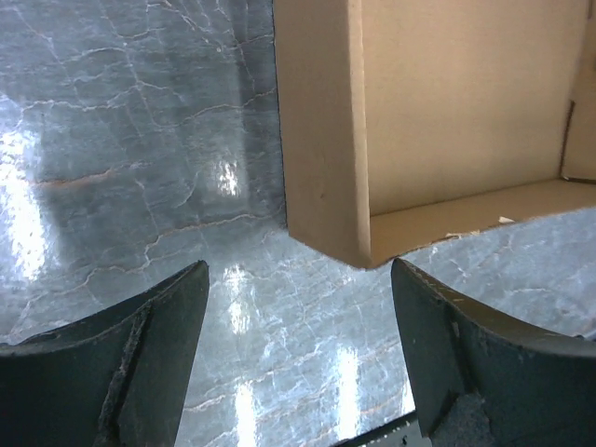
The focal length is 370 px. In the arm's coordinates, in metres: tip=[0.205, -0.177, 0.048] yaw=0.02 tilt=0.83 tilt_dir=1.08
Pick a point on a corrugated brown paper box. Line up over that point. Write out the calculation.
Corrugated brown paper box: pixel (431, 128)
Spot straight below the gripper: (262, 249)
Offset right in the picture ≈ 0.106 m
Offset up in the picture ≈ 0.062 m
Picture right, in the arm's axes = (cos(yaw), sin(yaw)) = (cos(0.02), sin(0.02)) = (1.000, 0.020)
Picture up, in the arm's axes = (-sin(yaw), cos(yaw)) = (-0.020, 1.000)
Move = offset right × picture right + offset up × picture up = 0.106 × (1.000, 0.020) + 0.062 × (-0.020, 1.000) = (0.105, 0.064) m
Target = tip + move = (0.205, -0.177) + (0.105, 0.064) = (0.310, -0.113) m
Distance to move = √(0.105² + 0.064²) = 0.123 m
Lined up before the move (within 0.02 m)? 0.123 ≥ 0.02, so no
